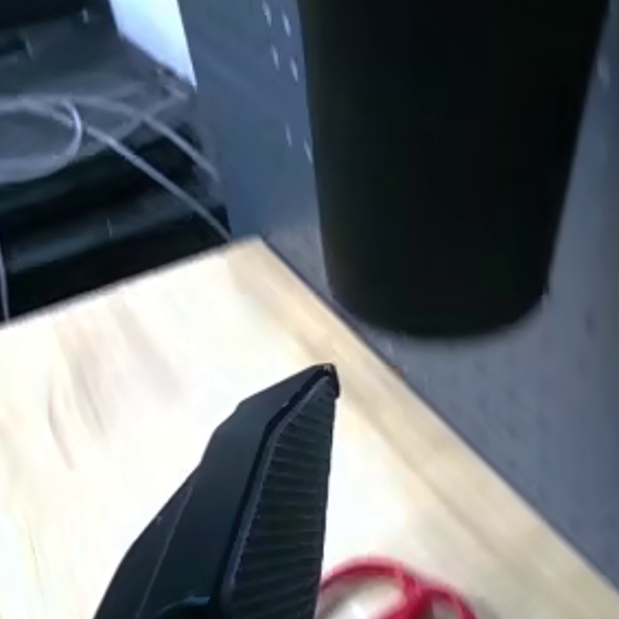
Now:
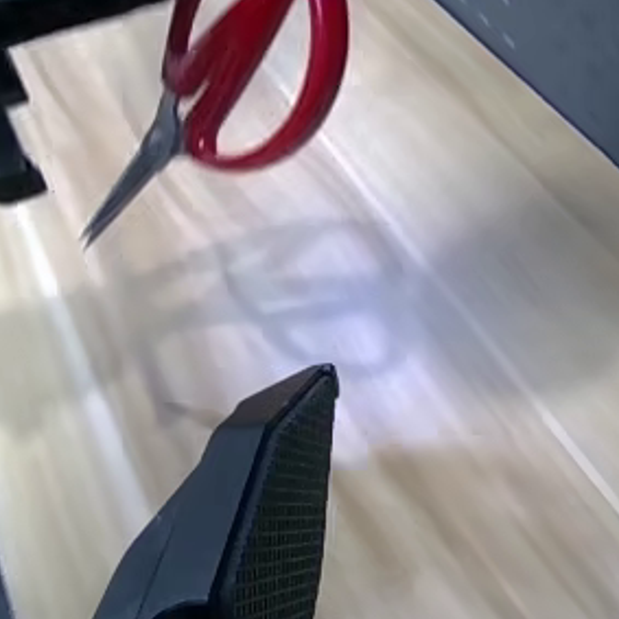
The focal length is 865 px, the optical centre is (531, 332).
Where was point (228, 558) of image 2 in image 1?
on the gripper
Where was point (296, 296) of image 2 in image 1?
hidden
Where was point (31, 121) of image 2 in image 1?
out of view
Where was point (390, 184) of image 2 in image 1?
hidden
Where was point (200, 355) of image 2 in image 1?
out of view
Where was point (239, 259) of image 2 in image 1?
hidden
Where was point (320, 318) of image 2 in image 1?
out of view
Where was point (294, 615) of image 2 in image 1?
on the gripper
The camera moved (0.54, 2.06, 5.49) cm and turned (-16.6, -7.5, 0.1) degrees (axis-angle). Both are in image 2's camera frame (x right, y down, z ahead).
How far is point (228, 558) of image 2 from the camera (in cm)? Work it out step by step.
Match in image 1: it moves with the camera, so can't triangulate
Depth by eye ≈ 8.5 cm
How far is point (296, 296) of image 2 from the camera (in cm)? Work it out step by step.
Match in image 1: hidden, so can't triangulate
Depth by eye ≈ 34.9 cm
